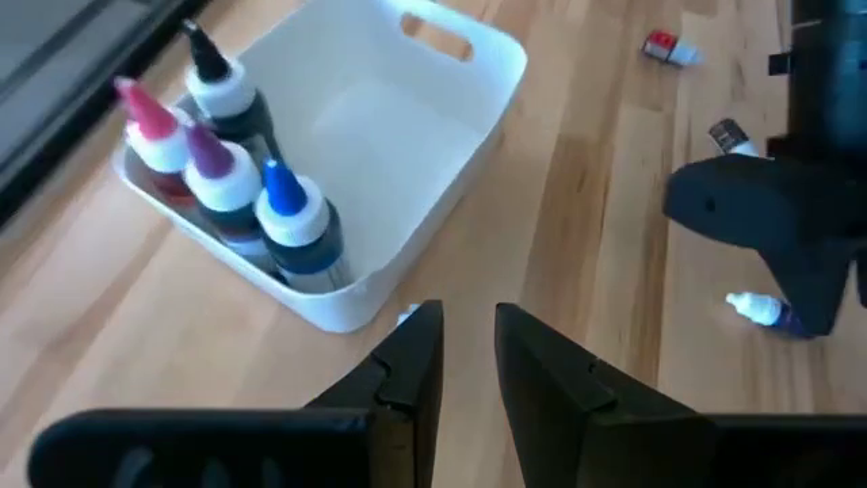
How should I move, left or right, to get my gripper in line with the white cap at 760,307?
right
Needed: the hand-frame displacement taking the fingertips to the bottle at 295,212.
left 6.6 centimetres, up 0.9 centimetres and forward 7.2 centimetres
my fingertips and the white tray at 386,109: how far apart?
25.9 centimetres
